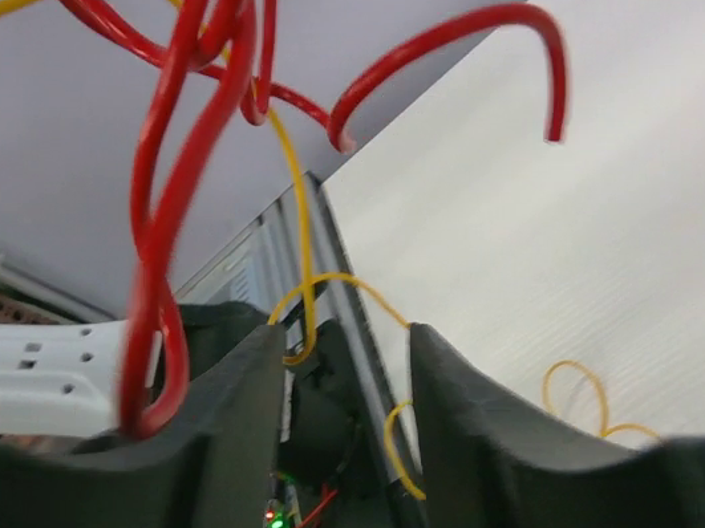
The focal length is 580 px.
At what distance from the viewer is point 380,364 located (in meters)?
0.42

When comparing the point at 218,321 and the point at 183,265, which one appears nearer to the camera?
the point at 218,321

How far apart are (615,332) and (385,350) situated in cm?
16.3

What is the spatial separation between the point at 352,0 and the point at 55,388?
0.41 m

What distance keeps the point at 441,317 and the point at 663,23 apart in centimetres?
25.5

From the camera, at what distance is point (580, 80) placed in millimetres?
422

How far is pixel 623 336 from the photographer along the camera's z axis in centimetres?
30.8

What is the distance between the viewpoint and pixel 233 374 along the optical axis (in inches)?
4.10

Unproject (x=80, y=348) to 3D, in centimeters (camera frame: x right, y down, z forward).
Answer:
(-14.6, 4.5, 30.6)

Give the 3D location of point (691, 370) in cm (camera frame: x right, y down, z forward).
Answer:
(16.5, 5.2, 27.8)

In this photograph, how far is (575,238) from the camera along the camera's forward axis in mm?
359

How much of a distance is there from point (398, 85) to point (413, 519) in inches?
16.25

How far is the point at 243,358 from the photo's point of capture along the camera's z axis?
0.11 m

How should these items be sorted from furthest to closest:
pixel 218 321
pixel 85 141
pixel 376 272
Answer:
pixel 85 141, pixel 376 272, pixel 218 321

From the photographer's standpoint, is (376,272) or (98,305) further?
(98,305)

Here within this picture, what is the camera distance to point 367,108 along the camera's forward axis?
0.59 m

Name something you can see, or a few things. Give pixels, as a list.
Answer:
- yellow strand [306,248]

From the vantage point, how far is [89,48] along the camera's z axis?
49.8cm
